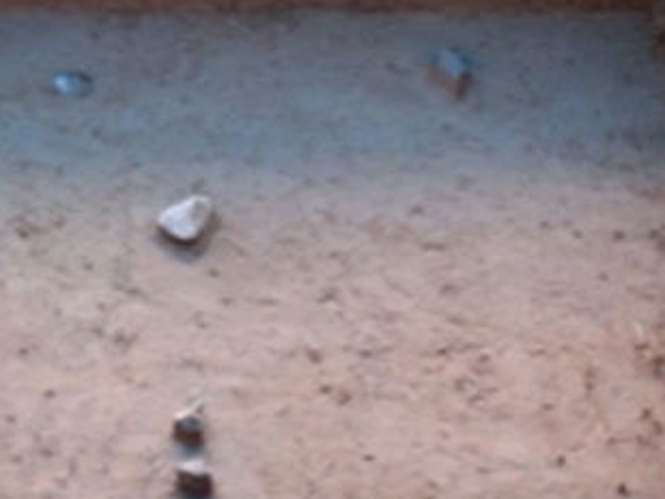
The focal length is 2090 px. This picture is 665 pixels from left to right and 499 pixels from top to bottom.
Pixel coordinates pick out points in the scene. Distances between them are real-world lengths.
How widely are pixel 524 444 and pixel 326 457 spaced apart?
0.37 meters

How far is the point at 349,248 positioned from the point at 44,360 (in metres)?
0.69

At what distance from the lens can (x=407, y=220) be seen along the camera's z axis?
4.38 meters

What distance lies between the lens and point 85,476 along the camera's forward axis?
3809 mm

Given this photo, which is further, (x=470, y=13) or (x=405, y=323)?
(x=470, y=13)

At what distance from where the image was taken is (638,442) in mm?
3958

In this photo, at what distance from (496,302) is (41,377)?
0.92 m

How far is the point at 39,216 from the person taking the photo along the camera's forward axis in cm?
433

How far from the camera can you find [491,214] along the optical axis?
441cm

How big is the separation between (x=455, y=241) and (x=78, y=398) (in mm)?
879

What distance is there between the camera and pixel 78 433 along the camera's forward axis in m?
3.89

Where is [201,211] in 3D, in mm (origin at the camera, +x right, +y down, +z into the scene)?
(-269, -77, 4285)

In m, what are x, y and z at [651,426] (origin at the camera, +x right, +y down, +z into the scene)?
(0.59, 0.33, 3.99)

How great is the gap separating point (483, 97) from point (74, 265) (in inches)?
41.3

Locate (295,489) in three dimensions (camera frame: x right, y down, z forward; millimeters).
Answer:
(-67, 435, 3820)

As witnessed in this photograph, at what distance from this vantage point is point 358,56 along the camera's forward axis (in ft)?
15.7

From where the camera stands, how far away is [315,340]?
411 centimetres

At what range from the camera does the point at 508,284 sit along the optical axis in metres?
4.25

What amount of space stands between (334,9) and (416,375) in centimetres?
118
